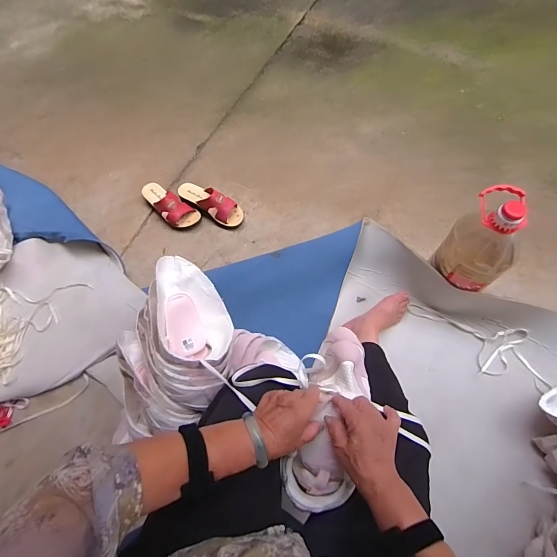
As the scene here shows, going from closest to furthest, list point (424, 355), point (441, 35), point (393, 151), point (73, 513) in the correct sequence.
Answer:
point (73, 513)
point (424, 355)
point (393, 151)
point (441, 35)

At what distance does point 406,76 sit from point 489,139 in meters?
0.42

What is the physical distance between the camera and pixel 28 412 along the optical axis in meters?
0.86

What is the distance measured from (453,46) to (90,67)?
5.146 feet

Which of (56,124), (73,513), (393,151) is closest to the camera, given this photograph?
(73,513)

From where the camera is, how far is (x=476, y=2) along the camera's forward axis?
1.62 m

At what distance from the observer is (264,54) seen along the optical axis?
1489mm

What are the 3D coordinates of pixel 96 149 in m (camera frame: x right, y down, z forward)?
(-0.665, -0.472, 1.271)

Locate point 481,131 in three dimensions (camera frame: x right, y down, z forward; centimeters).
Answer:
(76.0, -55.2, 130.5)

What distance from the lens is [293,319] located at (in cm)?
96.7

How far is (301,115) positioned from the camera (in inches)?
52.25

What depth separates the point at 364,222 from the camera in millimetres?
995

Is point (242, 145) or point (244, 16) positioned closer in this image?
point (242, 145)

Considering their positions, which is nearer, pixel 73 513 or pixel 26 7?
pixel 73 513

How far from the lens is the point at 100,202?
1135 millimetres

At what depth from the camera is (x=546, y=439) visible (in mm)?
760

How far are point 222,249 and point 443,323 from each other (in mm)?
668

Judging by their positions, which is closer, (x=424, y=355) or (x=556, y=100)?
(x=424, y=355)

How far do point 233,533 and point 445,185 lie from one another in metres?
1.06

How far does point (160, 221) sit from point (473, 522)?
1.13m

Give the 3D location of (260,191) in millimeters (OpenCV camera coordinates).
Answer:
(-60, -292, 1169)

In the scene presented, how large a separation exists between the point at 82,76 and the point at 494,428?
1.93 meters

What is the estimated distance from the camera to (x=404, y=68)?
4.691 ft
